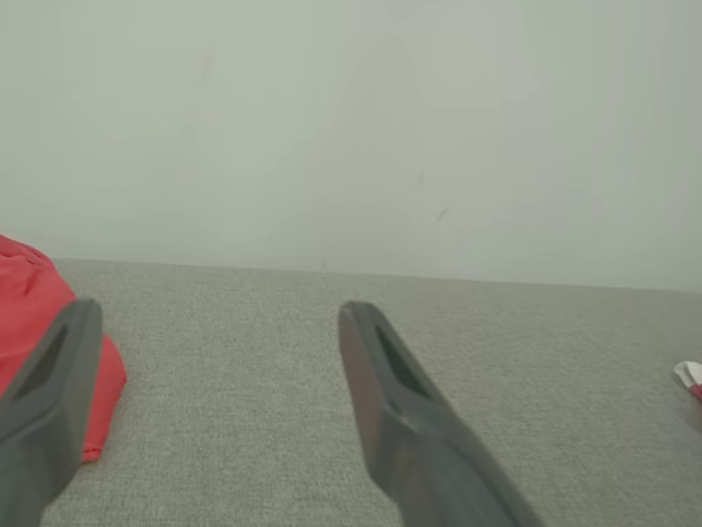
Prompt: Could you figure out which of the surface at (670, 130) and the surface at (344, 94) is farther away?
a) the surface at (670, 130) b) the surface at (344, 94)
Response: a

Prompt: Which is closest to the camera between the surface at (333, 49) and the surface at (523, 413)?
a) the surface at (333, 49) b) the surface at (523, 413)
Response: b

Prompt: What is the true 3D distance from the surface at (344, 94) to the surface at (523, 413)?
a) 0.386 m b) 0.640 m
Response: a

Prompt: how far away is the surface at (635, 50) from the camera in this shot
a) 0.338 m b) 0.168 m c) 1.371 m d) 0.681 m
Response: d

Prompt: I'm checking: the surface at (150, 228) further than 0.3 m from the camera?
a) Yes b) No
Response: a

